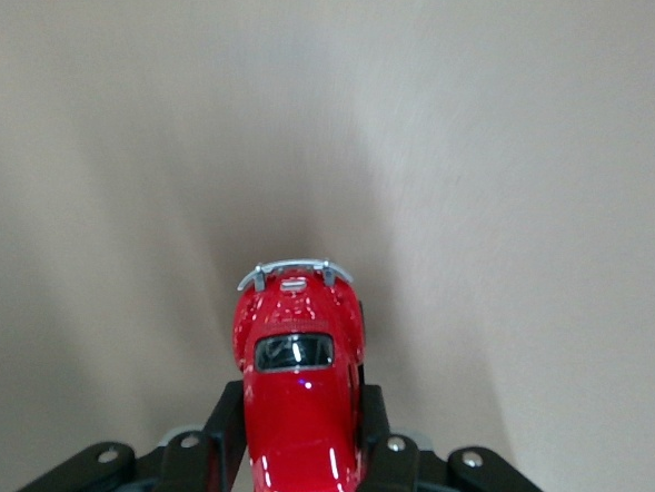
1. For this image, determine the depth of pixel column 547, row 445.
0.222 meters
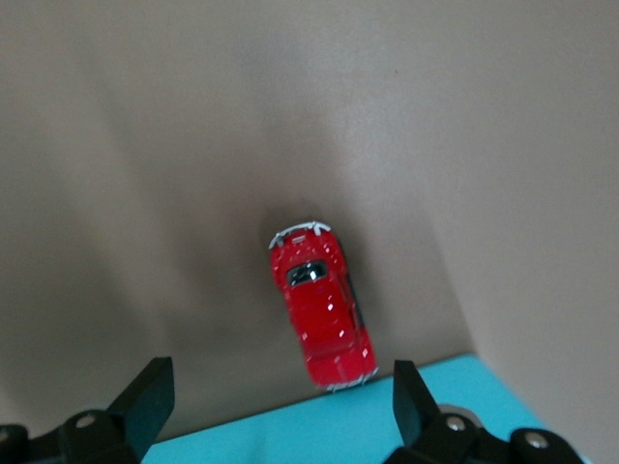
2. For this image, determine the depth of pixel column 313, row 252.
0.221 meters
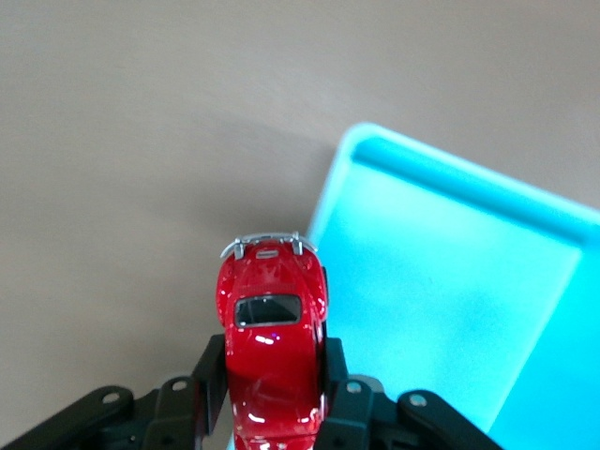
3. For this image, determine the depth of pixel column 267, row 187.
0.300 meters
